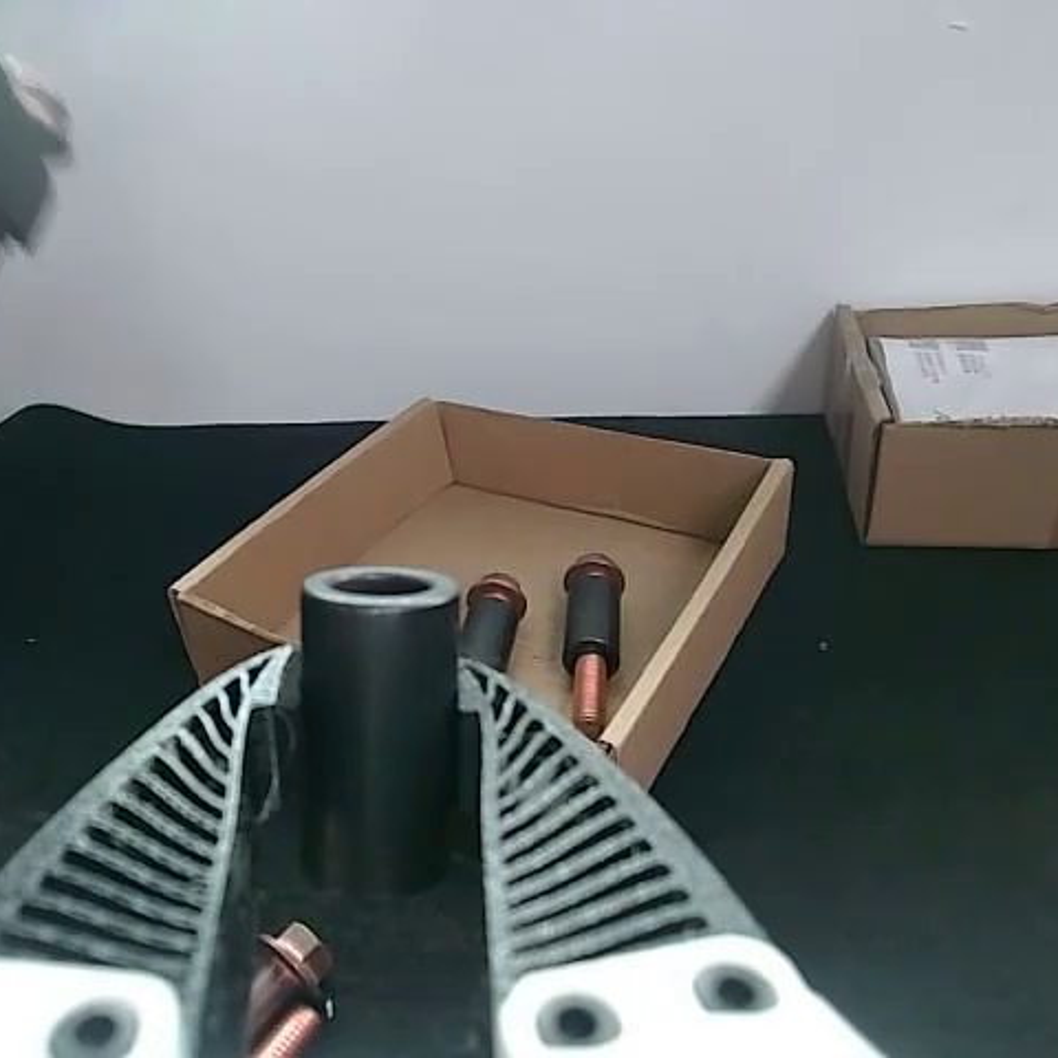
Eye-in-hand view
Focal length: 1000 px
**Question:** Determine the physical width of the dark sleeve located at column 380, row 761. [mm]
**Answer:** 19 millimetres

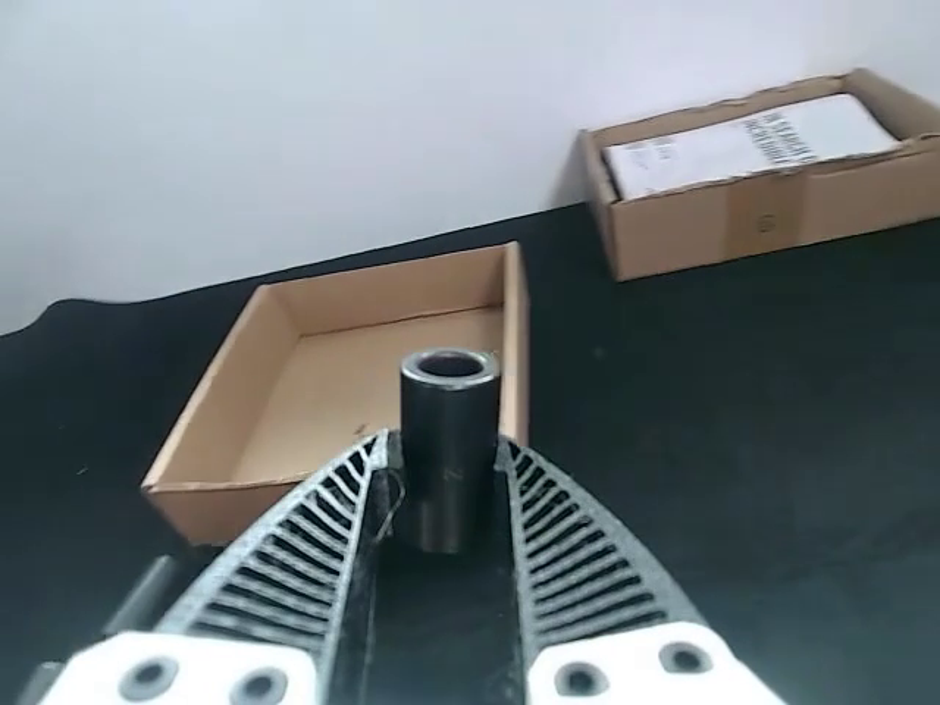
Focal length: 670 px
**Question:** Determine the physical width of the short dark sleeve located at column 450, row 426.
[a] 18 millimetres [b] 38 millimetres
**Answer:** [a] 18 millimetres

